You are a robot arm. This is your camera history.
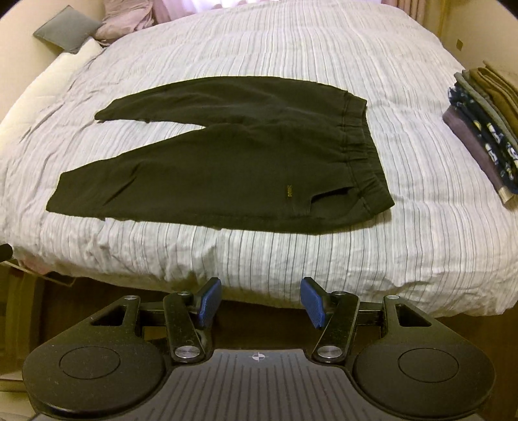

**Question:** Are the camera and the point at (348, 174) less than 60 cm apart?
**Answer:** Yes.

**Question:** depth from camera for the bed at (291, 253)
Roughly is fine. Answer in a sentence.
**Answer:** The camera depth at the bed at (291, 253) is 35 cm.

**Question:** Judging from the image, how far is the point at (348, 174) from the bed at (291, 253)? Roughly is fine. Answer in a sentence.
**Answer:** The distance from the point at (348, 174) to the bed at (291, 253) is 16 cm.

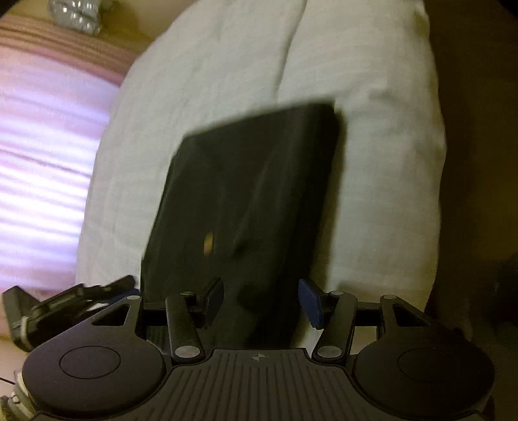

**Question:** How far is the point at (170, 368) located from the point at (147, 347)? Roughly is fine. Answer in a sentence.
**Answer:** Taking depth into account, the point at (170, 368) and the point at (147, 347) are 1 cm apart.

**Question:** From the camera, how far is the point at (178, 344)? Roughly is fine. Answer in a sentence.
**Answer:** The camera sees the point at (178, 344) at a depth of 6 cm.

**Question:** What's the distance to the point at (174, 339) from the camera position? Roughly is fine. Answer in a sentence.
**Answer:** The point at (174, 339) is at a depth of 6 cm.

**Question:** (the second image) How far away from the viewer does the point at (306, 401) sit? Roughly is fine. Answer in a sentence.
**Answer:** The z-distance from the camera to the point at (306, 401) is 4 cm.

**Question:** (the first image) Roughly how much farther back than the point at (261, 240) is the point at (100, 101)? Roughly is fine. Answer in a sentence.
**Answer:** The depth of the point at (100, 101) exceeds that of the point at (261, 240) by 31 cm.

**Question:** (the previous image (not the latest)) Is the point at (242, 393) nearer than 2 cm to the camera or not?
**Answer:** No.

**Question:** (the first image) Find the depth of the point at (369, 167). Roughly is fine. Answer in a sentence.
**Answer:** The point at (369, 167) sits 37 cm from the camera.

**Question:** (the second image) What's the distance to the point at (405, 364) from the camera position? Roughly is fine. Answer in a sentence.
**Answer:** The point at (405, 364) sits 5 cm from the camera.

